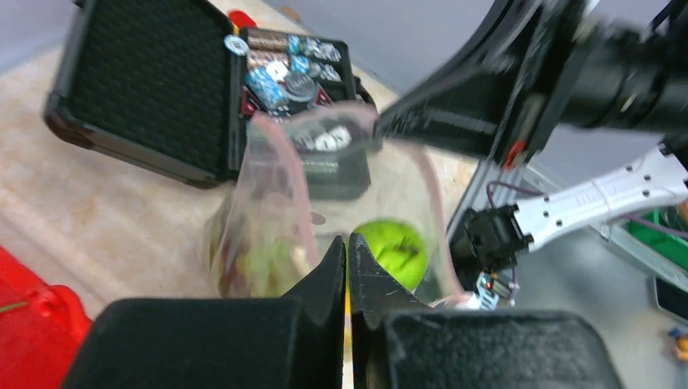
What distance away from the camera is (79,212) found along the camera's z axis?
0.48m

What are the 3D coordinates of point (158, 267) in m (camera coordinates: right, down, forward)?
(-0.248, 0.097, 0.476)

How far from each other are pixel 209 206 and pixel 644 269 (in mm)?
855

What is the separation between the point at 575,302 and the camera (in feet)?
2.07

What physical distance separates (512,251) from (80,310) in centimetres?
46.2

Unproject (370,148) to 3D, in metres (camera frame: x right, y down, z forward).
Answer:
(0.020, -0.034, 0.263)

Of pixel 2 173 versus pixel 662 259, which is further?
pixel 662 259

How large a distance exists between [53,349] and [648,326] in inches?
36.97

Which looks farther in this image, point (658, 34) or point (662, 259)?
point (662, 259)

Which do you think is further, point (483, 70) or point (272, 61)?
point (272, 61)

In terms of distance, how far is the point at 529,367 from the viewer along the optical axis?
3.0 cm

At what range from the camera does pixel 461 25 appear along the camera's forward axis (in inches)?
25.52

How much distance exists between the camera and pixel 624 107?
0.661 feet

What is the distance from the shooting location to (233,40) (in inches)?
24.17

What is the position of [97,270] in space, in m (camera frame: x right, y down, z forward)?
(-0.315, 0.097, 0.453)

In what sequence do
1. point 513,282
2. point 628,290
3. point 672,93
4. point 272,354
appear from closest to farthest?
point 272,354, point 672,93, point 513,282, point 628,290

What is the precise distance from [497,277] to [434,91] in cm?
48.4

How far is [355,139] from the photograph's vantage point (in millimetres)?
258

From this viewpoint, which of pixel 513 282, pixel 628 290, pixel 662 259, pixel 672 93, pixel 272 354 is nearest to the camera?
pixel 272 354

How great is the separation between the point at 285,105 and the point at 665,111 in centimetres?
48.0

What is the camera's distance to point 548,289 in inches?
24.72

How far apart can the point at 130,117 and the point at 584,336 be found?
49.4 cm

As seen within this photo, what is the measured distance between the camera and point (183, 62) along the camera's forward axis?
1.735 feet
